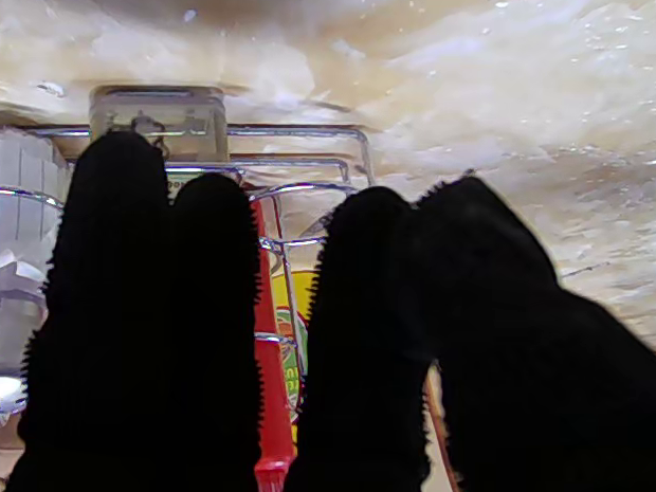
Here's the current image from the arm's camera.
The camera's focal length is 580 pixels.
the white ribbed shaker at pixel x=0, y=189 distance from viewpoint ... 0.17 metres
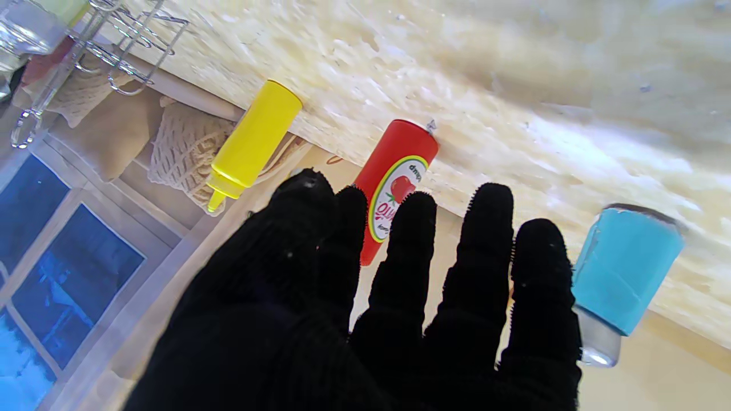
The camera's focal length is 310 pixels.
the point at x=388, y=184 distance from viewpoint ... 0.24 metres
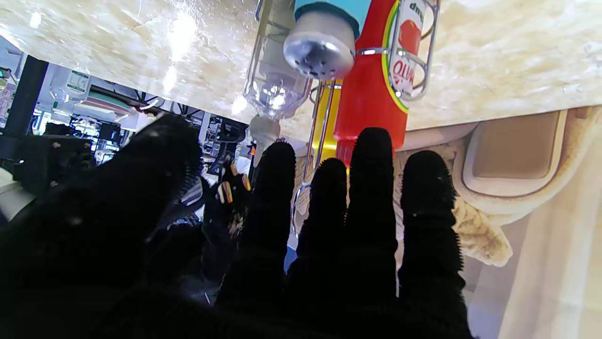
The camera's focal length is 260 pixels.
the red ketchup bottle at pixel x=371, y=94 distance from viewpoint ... 0.15 metres
